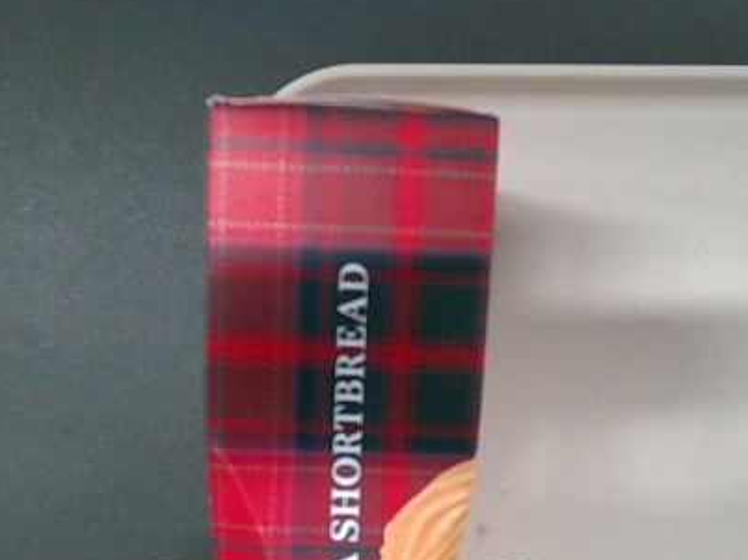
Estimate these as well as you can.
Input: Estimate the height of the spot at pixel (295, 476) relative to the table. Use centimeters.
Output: 11.2
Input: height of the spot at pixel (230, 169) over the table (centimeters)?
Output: 11.1
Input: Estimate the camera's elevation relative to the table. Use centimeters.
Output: 21.1
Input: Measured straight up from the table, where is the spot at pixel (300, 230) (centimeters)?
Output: 11.1
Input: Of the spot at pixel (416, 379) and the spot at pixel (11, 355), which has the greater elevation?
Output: spot at pixel (416, 379)
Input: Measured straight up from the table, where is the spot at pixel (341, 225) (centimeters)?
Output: 11.1
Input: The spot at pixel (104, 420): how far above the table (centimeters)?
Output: 0.0
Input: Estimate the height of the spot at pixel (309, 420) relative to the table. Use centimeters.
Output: 11.1
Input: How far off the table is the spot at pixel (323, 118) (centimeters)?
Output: 11.0
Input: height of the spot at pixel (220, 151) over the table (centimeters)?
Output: 11.1
